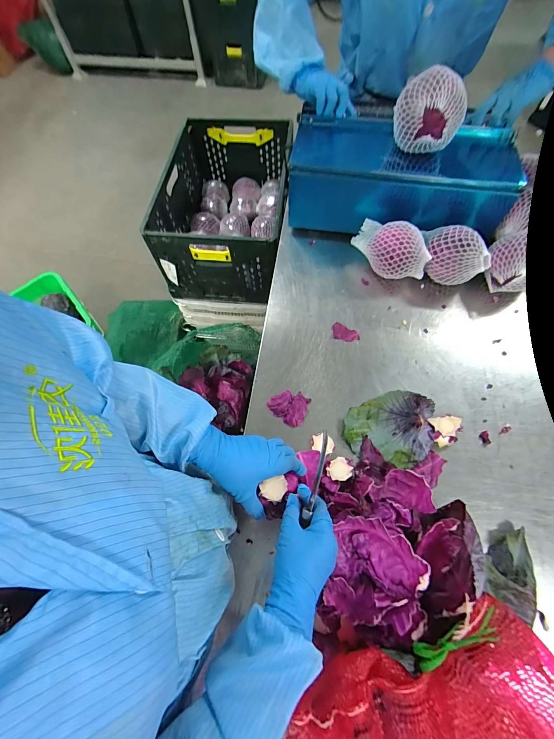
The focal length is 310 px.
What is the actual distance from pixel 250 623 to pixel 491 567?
416 mm

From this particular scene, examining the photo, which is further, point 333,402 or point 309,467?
point 333,402

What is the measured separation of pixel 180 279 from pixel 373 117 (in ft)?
2.310

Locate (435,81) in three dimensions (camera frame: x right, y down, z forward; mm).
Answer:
(298, -543, 578)

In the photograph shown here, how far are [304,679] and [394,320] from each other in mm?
626

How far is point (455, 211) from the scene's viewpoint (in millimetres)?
725

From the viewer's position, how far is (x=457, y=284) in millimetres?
706

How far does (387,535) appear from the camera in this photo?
0.453 m

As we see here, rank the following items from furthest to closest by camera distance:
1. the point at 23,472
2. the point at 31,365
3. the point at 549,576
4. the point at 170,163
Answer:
the point at 170,163, the point at 549,576, the point at 31,365, the point at 23,472

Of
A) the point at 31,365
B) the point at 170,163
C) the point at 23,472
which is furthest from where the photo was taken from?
the point at 170,163

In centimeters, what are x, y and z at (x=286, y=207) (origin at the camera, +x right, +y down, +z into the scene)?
(2.5, -42.3, 80.4)

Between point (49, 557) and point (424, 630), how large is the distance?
0.510m

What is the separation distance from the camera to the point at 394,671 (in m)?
0.394

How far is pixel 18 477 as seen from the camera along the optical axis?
0.163 meters

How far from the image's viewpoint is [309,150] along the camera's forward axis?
0.807 m

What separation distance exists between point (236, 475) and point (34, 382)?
0.277m

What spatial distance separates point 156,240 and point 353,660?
0.996m

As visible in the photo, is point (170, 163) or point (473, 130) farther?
point (170, 163)

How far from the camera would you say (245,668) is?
0.956 feet

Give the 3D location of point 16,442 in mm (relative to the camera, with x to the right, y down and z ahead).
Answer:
(-146, 41, 172)

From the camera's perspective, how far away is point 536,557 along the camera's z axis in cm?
51.0

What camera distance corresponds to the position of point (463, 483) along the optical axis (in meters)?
0.556
